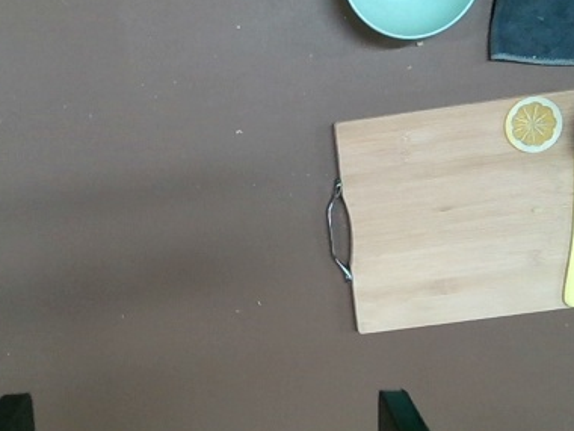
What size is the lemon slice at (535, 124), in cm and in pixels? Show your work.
True size ~ 5.8 cm
Endpoints: (505, 124), (561, 124)
Apparent size = 561 - 505 = 56 px
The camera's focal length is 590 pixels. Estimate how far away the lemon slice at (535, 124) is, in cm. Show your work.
Distance from the camera = focal length * true size / apparent size = 590 * 5.8 / 56 = 61.1 cm
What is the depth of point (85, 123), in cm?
62.6
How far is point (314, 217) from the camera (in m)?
0.640
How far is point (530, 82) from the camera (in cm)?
60.9
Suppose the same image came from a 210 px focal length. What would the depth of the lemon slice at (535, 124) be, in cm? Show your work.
Distance from the camera = focal length * true size / apparent size = 210 * 5.8 / 56 = 21.8 cm
